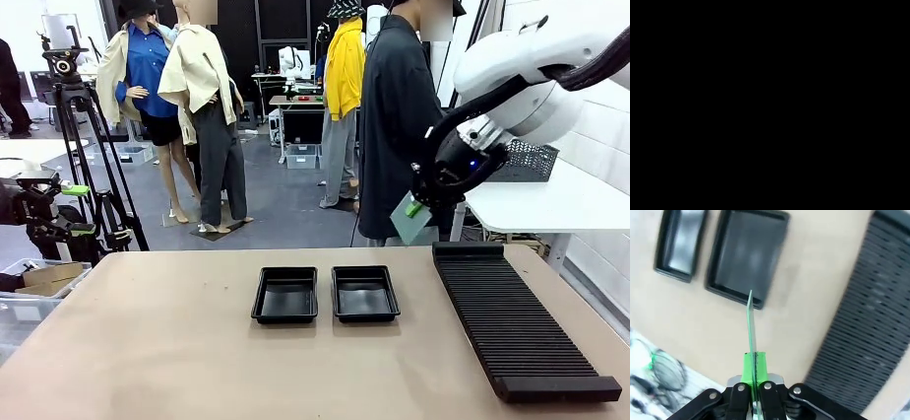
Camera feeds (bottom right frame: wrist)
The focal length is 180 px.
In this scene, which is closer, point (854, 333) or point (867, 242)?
point (867, 242)

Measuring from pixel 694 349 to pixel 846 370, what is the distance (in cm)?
39.0

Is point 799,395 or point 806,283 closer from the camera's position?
point 799,395

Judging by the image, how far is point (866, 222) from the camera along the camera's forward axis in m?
0.268

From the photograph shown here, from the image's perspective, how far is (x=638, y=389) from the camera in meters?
0.829

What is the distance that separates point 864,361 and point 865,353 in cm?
2.0

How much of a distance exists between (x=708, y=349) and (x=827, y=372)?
300 mm

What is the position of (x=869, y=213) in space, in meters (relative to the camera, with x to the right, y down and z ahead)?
(0.189, -0.193, 0.260)

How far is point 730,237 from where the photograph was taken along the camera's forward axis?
340mm

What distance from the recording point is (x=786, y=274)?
1.107 feet

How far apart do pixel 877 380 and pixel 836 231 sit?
0.322m

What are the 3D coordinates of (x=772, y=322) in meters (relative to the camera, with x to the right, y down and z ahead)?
(0.004, 0.016, 0.373)

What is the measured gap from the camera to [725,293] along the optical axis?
355mm

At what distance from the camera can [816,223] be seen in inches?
11.58

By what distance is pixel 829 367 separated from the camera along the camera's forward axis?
0.346 meters

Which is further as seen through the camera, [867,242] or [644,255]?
[644,255]

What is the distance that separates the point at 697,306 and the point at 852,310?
0.347m

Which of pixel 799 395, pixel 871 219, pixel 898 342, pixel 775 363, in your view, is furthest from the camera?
pixel 775 363

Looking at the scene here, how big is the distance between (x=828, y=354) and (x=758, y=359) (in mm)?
245

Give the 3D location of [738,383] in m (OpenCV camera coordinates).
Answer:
(-0.020, 0.043, 0.104)

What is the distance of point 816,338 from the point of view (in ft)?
1.169

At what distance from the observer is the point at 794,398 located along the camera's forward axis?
0.094 metres

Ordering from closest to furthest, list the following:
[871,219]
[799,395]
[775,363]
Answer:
[799,395] → [871,219] → [775,363]
